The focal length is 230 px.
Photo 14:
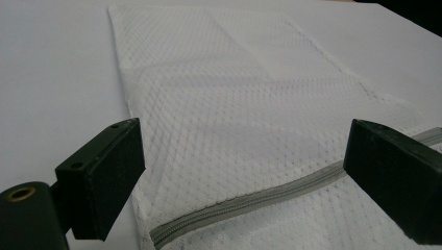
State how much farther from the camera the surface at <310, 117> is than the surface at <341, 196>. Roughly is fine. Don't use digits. Fifty-five millimetres
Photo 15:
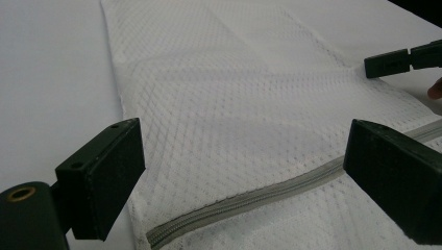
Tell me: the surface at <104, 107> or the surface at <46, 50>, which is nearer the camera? The surface at <104, 107>
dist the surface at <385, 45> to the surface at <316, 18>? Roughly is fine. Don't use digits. One hundred twenty-two millimetres
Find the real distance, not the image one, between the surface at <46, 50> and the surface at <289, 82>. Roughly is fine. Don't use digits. Two hundred fifty-two millimetres
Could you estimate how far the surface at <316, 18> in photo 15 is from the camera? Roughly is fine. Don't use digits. Four hundred two millimetres
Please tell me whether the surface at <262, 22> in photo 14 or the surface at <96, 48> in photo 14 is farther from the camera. The surface at <262, 22> in photo 14
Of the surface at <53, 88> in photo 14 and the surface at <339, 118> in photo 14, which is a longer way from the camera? The surface at <339, 118> in photo 14
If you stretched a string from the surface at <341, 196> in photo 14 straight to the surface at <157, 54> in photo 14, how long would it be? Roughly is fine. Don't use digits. Two hundred thirty-three millimetres
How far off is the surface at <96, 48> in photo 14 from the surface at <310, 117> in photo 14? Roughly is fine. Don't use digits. Two hundred forty-five millimetres
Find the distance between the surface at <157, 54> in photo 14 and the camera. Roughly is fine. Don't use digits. Two hundred sixty-two millimetres
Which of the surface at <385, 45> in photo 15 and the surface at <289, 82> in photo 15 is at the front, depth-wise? The surface at <289, 82> in photo 15
